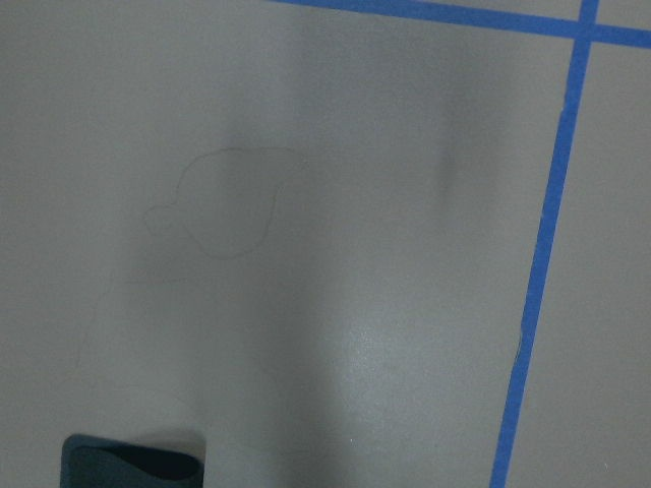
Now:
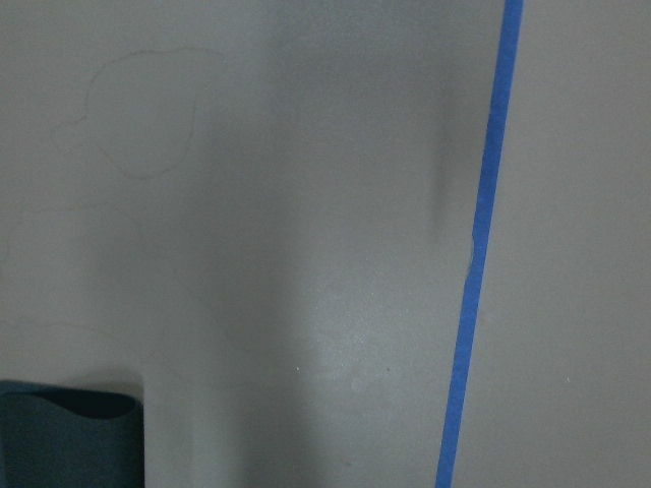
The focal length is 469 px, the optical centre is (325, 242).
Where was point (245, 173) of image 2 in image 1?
[315, 259]
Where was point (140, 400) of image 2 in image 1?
[203, 462]
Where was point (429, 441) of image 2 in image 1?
out of view
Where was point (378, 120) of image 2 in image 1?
[439, 218]
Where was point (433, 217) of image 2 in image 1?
[485, 307]
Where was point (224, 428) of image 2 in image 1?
out of view
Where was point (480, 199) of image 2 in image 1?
[529, 293]
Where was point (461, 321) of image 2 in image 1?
[507, 405]
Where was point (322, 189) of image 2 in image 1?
[384, 277]
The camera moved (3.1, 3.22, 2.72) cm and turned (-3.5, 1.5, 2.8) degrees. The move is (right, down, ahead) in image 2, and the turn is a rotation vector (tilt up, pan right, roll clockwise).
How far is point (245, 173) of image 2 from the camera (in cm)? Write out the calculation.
Match in image 1: (315, 259)
Lens distortion: small
Corrected for the turn = (315, 259) rotated by (3.5, -1.5, -2.8) degrees = (303, 231)
Disparity in x = 303 - 245 = 58 px
Pixels from centre = 303 - 325 = -22 px
Depth = (focal length · move right - pixels from centre · move ahead) / disparity = (469 · 3.1 - (-22) · 2.72) / 58 = (1453.9 - (-59.84)) / 58 = 1513.74 / 58 = 26.1 cm
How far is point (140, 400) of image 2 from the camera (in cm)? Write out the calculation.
Match in image 1: (203, 462)
Lens distortion: small
Corrected for the turn = (203, 462) rotated by (3.5, -1.5, -2.8) degrees = (203, 435)
Disparity in x = 203 - 140 = 63 px
Pixels from centre = 203 - 325 = -122 px
Depth = (focal length · move right - pixels from centre · move ahead) / disparity = (469 · 3.1 - (-122) · 2.72) / 63 = (1453.9 - (-331.84)) / 63 = 1785.74 / 63 = 28.3 cm
